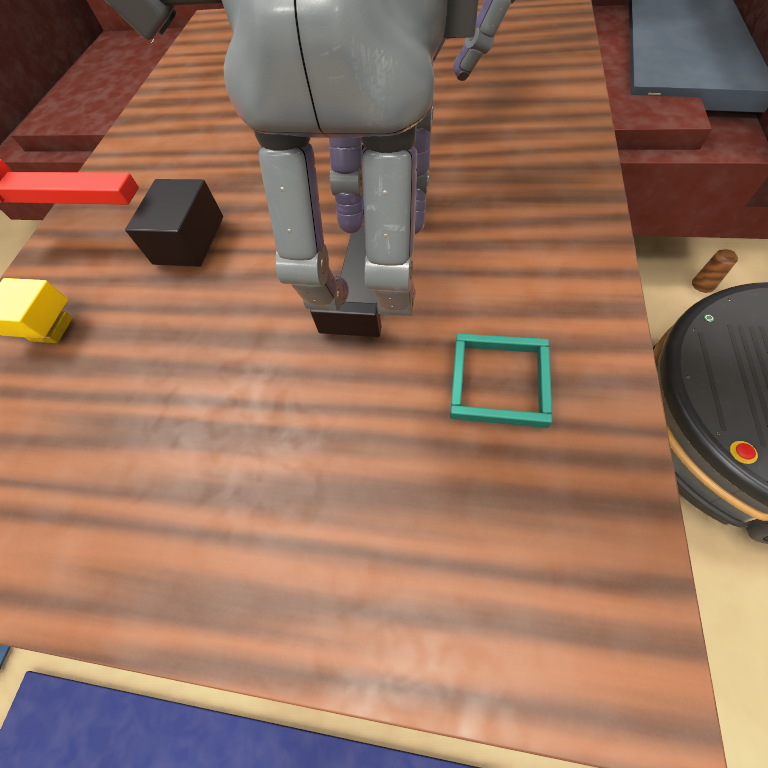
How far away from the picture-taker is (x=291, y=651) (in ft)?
0.940

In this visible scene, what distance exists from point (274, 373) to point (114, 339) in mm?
181

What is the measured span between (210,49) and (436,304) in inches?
26.38

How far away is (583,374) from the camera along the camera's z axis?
0.363 meters

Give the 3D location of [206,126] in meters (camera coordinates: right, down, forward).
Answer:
(-0.253, -0.368, 0.605)

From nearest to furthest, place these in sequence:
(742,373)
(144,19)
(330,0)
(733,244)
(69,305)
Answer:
1. (330,0)
2. (144,19)
3. (69,305)
4. (742,373)
5. (733,244)

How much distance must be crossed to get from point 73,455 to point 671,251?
170.7 cm

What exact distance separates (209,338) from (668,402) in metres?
0.957

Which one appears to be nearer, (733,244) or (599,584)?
(599,584)

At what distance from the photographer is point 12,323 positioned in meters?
0.393

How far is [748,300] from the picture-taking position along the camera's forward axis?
1007mm

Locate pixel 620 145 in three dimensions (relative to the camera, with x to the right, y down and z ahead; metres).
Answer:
(0.573, -0.578, 1.027)

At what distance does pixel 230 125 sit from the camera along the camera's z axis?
0.600 meters

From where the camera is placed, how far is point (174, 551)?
0.326 metres

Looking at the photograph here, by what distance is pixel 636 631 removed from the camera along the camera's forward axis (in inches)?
10.76

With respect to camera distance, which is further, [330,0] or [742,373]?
[742,373]

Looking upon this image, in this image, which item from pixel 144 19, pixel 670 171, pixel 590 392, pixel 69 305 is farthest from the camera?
pixel 670 171

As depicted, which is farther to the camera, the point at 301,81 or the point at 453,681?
the point at 453,681

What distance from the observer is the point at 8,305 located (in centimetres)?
39.8

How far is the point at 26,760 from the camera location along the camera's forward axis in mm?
916

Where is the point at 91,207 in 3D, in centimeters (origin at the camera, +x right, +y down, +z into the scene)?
(-37.3, -22.5, 54.1)

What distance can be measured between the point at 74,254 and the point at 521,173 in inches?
21.02

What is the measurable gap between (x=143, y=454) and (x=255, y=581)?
0.502 ft
